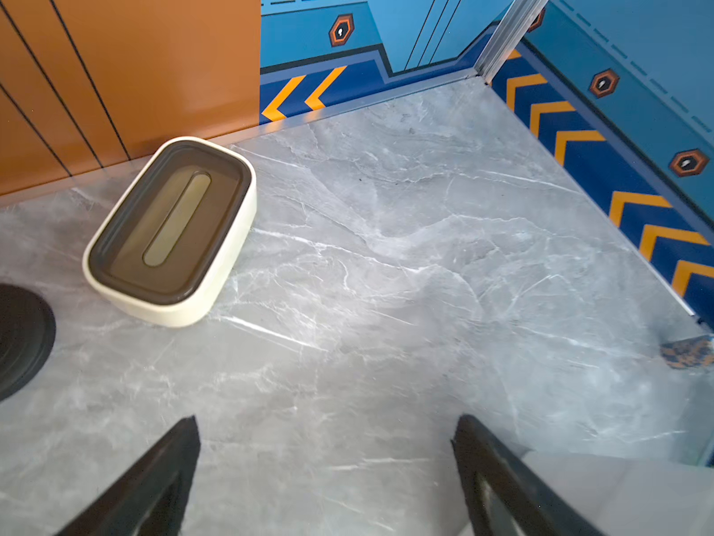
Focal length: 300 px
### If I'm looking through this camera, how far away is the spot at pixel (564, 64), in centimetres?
65.4 cm

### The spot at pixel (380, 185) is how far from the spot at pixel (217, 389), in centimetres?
36.4 cm

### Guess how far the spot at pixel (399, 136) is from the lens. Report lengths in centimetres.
56.0 cm

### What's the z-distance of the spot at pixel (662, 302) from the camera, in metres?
0.582 m

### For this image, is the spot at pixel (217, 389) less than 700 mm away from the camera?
yes

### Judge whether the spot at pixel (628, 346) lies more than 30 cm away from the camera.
yes

